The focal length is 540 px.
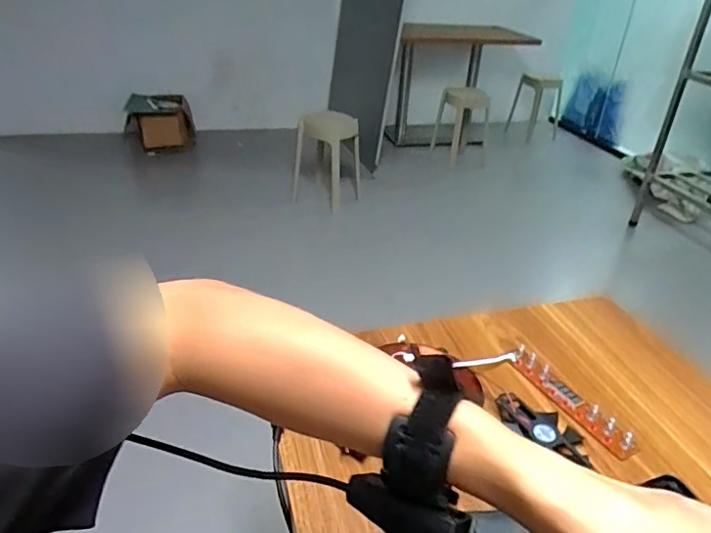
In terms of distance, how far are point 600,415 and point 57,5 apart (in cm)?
86.9

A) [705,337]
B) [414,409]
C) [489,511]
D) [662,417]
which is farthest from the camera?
[705,337]

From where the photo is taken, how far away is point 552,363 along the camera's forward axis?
74.9cm

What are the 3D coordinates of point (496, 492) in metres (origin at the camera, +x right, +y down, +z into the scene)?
(0.072, 0.115, 0.273)

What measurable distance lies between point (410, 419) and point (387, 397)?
0.055 ft

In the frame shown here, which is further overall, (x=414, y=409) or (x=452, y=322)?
(x=452, y=322)

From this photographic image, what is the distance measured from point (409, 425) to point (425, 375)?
0.028m

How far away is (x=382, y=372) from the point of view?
298 mm

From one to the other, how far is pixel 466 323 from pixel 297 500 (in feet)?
1.409

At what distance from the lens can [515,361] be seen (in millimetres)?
767

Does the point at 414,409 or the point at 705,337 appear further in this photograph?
the point at 705,337

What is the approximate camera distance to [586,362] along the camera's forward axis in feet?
2.452

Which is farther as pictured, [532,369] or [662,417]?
[532,369]

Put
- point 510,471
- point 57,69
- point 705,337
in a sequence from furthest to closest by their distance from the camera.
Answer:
point 705,337, point 57,69, point 510,471

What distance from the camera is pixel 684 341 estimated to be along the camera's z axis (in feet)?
6.785

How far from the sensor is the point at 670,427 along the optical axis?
658mm

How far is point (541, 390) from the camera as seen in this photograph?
727mm

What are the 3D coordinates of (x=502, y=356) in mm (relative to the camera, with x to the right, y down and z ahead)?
(211, 129, 771)

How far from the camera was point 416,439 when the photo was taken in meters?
0.281

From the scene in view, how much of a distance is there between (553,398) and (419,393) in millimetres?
491

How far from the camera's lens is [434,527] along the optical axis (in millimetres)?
299

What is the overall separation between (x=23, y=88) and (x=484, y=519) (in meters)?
0.867

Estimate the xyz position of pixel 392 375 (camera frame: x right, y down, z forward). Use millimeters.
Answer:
(21, 60, 299)
